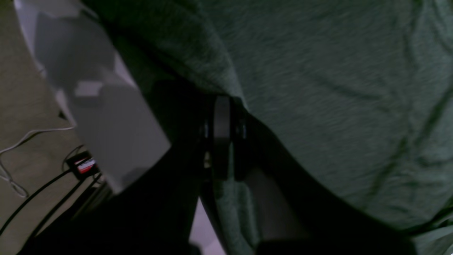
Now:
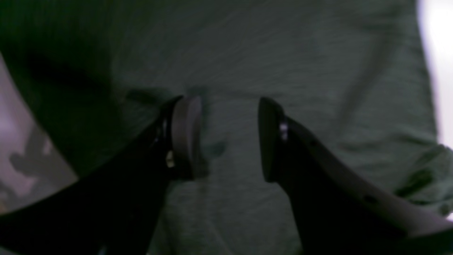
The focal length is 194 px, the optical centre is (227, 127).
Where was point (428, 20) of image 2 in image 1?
out of view
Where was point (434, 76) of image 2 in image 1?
out of view
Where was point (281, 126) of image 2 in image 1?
on the gripper
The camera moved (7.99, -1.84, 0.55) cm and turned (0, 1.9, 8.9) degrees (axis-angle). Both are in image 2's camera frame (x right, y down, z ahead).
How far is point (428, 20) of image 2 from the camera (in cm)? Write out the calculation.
Same point in image 1: out of view, so can't triangulate
Depth ≈ 20.2 cm
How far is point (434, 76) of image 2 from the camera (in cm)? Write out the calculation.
Same point in image 1: out of view, so can't triangulate
Depth ≈ 22.1 cm
